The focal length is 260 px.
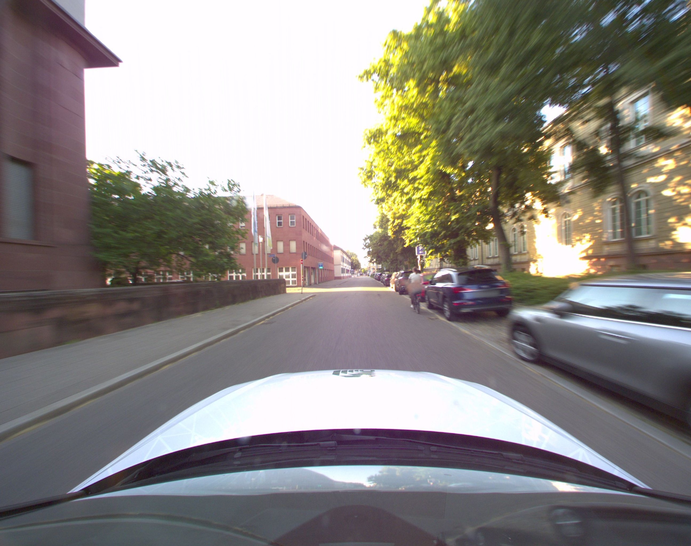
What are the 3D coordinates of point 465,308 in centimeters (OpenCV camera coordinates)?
(333, 105, 751)

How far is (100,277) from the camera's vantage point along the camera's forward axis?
9.20 metres

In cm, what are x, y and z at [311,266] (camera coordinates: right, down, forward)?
(-528, -69, 3532)

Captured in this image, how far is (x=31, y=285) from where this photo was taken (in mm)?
7305

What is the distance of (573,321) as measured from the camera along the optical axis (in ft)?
11.0

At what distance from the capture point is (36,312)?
5.07 m

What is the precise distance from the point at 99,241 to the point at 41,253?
2163 millimetres

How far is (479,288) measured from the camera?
294 inches

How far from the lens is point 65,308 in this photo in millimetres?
5562

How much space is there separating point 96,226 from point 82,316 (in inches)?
190

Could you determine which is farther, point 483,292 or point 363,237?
point 363,237

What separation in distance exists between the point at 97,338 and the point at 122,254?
4682 mm

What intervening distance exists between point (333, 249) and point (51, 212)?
5858cm

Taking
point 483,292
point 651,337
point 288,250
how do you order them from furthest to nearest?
1. point 288,250
2. point 483,292
3. point 651,337

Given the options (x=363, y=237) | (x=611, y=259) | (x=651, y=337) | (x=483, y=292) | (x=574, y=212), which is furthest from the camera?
(x=363, y=237)

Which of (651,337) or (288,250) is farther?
(288,250)

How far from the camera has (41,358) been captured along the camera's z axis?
4.71 metres

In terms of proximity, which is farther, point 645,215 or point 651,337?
point 645,215

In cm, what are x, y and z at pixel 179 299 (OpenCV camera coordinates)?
(-592, 95, 897)

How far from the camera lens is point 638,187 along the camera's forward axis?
17771 mm

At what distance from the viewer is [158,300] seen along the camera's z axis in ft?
26.5

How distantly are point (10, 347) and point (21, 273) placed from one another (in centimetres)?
397

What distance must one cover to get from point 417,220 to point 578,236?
608 inches
